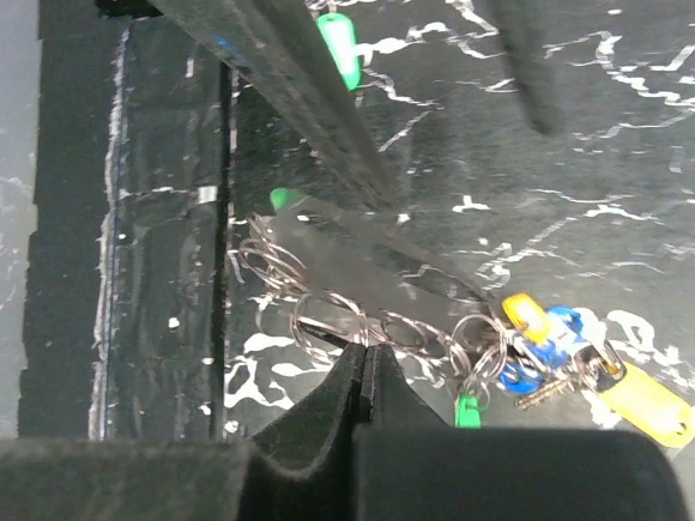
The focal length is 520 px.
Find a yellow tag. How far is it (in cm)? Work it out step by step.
Position in the image: (641, 400)
Endpoints: (617, 383), (693, 438)
Size in the image = √((693 - 617)² + (438 - 383)²) = 94 px
True size ≈ 4.1 cm
Depth = focal length · true size / size in the image = 520 · 4.1 / 94 = 22.7 cm
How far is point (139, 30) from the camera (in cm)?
31.3
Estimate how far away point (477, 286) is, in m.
0.257
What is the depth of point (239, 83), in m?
0.295
